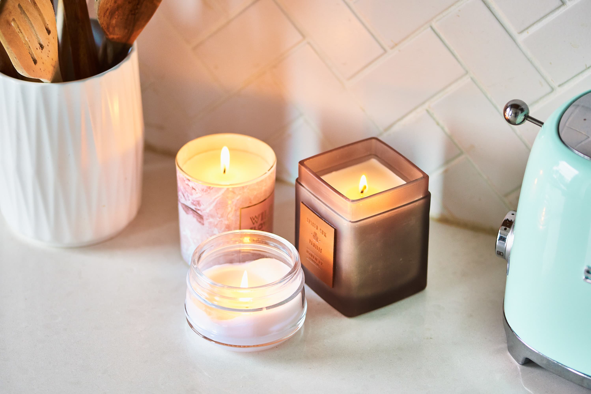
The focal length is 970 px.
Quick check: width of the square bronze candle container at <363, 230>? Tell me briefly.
It's about 10.1 centimeters across.

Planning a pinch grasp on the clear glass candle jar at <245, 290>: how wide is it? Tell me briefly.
Something like 8.9 centimeters.

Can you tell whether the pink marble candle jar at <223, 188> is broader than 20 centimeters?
nope

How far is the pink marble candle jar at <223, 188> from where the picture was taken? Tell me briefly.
Somewhere near 74.2 centimeters.

